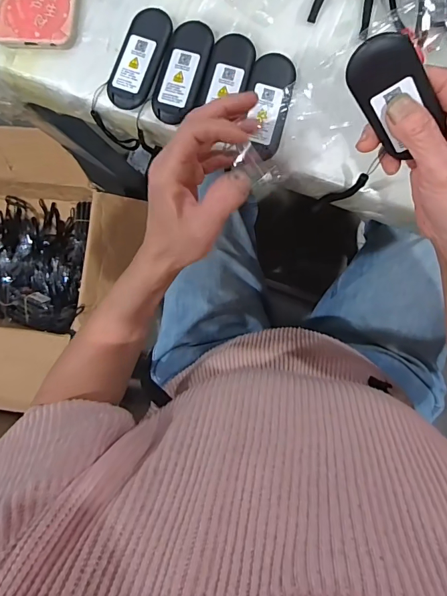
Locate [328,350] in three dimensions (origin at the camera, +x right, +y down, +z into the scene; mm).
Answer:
(119, 53, 465)

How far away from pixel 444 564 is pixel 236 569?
0.100 meters

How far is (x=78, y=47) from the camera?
1.132 ft

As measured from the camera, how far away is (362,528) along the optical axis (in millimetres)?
218

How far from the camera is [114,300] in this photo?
335 mm

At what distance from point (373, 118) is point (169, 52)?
0.199 metres

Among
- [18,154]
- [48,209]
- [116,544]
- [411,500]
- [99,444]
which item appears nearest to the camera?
[116,544]

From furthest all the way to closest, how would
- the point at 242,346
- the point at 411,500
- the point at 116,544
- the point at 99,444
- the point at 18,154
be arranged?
the point at 18,154 > the point at 242,346 > the point at 99,444 > the point at 411,500 > the point at 116,544

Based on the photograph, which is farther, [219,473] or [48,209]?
[48,209]

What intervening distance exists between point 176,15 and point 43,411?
364mm

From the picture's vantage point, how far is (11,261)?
90.5 cm

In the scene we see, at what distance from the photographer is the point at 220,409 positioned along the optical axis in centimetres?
29.7

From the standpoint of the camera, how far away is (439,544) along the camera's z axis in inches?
8.64

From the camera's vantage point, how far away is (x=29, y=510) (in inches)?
8.81

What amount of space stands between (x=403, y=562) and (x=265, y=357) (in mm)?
250

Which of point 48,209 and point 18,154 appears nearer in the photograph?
point 18,154

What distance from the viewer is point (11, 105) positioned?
446 mm

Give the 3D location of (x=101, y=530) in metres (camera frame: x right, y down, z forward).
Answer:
(-0.061, 0.112, 0.218)

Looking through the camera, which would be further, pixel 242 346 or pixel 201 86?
pixel 242 346

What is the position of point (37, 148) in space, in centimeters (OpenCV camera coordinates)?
(-35.1, -28.7, 72.0)

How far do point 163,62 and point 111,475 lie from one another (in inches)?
12.72

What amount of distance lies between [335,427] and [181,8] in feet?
1.224

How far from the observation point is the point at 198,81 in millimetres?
330
